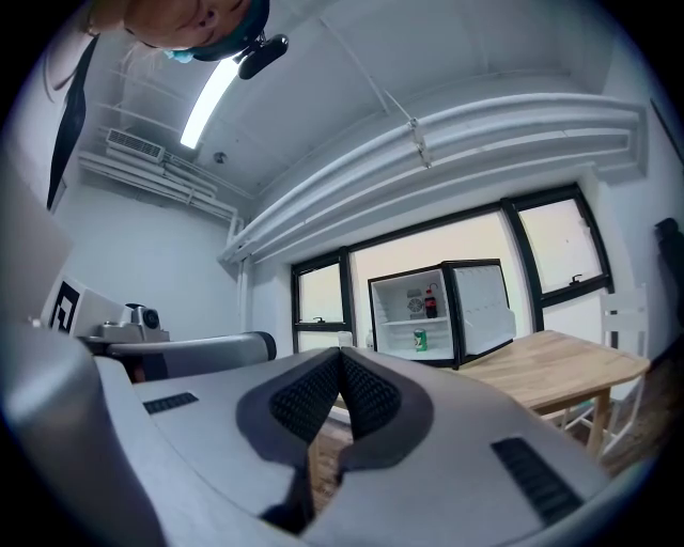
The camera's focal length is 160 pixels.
Which is the closer of the two, the surface at x=197, y=217 or the surface at x=361, y=199? The surface at x=361, y=199.
whether the surface at x=374, y=274 is farther from the viewer than the surface at x=214, y=303
True or false? False.
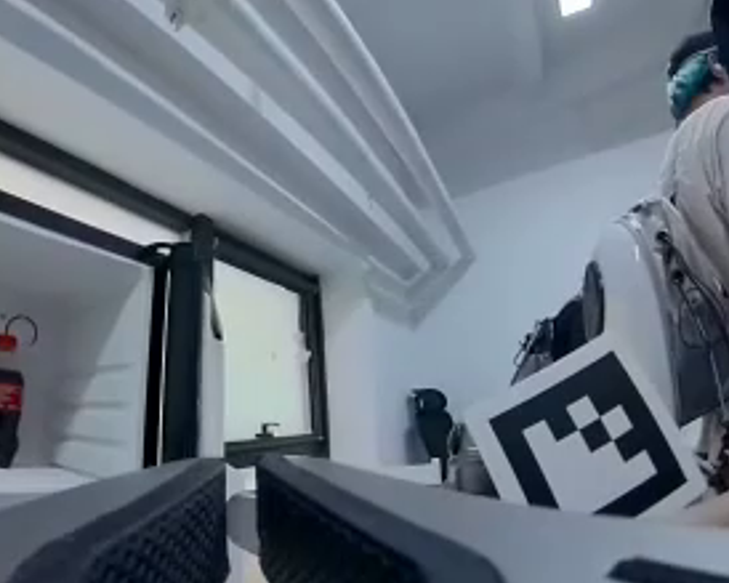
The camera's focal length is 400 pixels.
Which is the closer of the two, the surface at x=554, y=121 or the surface at x=323, y=531? The surface at x=323, y=531.
whether the surface at x=464, y=190 is farther from the viewer than the surface at x=160, y=200
True or false? True.
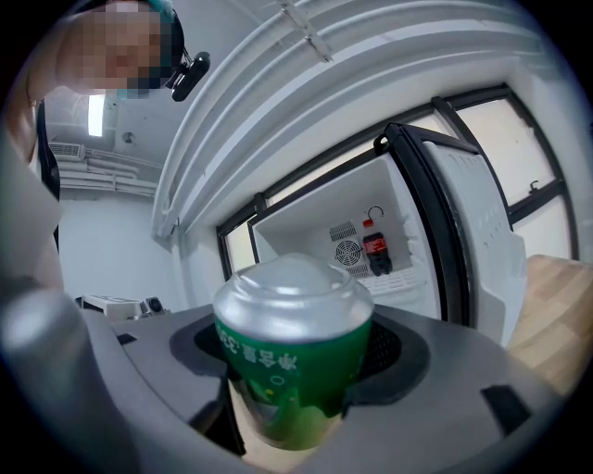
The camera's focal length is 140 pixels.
Which is the closer of the two, the surface at x=321, y=152 or the surface at x=226, y=133? The surface at x=226, y=133.
whether the surface at x=245, y=205 is farther from the viewer than the surface at x=192, y=244
True or false? False.
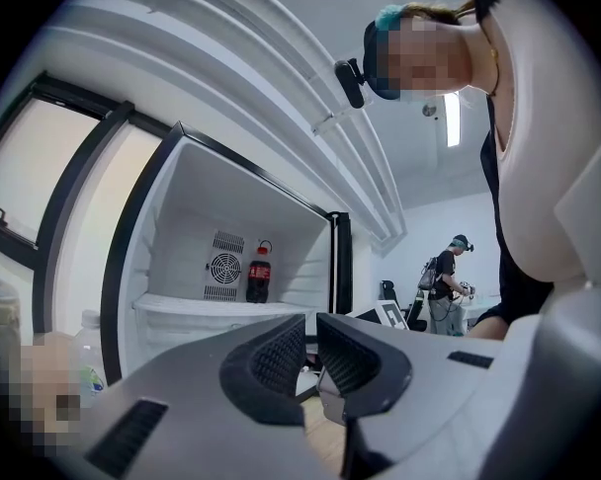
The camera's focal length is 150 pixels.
Which is the closer of the two, the surface at x=255, y=112 or the surface at x=225, y=210? The surface at x=225, y=210.
whether the surface at x=169, y=263 is farther from the viewer than the surface at x=422, y=244
True or false? False.
